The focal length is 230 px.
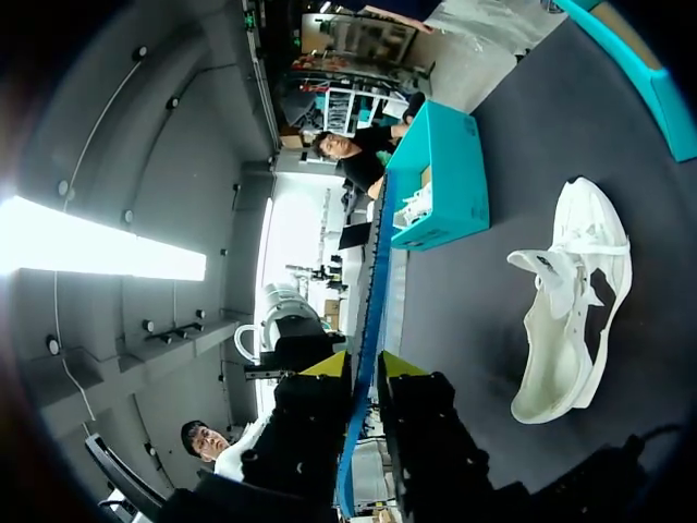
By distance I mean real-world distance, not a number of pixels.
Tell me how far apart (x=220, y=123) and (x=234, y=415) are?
639.6cm

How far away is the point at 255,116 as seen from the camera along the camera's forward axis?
3.12m

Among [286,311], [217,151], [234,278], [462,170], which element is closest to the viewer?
[286,311]

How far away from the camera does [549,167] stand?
24.7cm

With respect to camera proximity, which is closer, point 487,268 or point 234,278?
point 487,268

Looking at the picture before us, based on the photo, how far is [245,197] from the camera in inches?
179.42

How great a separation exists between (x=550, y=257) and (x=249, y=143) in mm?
5201

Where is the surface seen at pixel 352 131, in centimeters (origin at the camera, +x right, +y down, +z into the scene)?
(-24.6, -252.2, 368.0)

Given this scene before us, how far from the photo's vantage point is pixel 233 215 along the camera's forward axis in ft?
14.73

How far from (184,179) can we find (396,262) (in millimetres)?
3468

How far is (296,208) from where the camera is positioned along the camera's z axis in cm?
469.0

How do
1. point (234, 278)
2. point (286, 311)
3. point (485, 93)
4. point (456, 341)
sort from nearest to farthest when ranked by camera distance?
point (286, 311), point (456, 341), point (485, 93), point (234, 278)

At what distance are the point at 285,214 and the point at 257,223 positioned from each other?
2.240 feet

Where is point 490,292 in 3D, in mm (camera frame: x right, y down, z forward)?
(245, 48, 401)

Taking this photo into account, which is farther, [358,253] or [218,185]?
[218,185]

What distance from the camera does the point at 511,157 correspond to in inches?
13.25

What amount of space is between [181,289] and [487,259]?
12.967 ft

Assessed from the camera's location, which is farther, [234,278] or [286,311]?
[234,278]

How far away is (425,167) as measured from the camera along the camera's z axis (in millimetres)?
714

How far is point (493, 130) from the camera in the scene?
37.4 cm

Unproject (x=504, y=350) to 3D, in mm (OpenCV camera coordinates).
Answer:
(247, 146, 335)

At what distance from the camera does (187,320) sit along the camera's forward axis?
2.92 metres

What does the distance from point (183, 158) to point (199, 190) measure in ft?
2.50
